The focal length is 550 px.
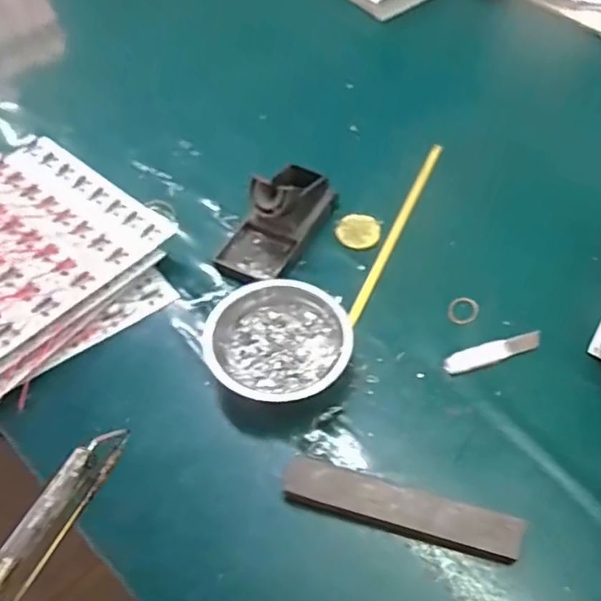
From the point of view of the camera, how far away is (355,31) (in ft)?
2.873

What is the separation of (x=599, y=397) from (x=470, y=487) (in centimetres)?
15.9

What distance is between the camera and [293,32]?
2.810 ft

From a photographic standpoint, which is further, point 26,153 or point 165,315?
point 26,153

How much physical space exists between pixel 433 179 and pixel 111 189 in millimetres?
353

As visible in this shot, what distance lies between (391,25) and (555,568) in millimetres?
784

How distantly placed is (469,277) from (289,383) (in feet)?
0.754

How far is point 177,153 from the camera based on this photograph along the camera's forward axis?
28.64 inches

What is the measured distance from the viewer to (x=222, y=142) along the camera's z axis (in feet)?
2.447

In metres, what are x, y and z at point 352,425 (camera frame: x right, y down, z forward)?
(0.050, 0.117, 0.492)

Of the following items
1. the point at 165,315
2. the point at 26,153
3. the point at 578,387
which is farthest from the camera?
the point at 26,153

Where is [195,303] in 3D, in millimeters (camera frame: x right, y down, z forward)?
(-99, 11, 587)

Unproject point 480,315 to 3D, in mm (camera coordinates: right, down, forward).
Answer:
(190, 19, 555)

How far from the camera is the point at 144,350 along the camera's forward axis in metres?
0.555

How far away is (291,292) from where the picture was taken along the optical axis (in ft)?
1.820

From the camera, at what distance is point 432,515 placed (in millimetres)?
416

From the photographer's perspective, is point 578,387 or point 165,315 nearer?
point 578,387

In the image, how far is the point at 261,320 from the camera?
0.553m

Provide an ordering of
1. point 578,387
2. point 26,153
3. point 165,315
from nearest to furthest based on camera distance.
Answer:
point 578,387 < point 165,315 < point 26,153

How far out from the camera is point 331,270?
24.06 inches

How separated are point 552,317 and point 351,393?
0.755 ft

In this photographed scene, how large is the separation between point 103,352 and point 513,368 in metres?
0.395
